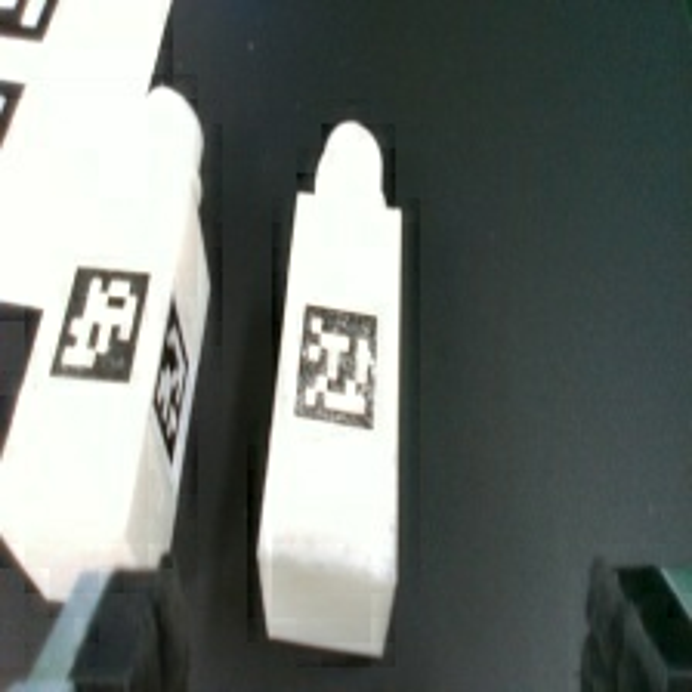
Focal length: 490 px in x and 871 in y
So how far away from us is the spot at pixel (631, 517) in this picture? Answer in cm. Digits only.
14.5
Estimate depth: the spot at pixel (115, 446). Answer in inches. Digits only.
4.3
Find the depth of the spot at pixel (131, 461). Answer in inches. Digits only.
4.3
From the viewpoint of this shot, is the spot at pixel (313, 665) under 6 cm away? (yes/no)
no
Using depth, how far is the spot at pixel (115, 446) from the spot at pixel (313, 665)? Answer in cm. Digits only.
5.7
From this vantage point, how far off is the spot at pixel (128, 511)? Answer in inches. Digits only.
4.2
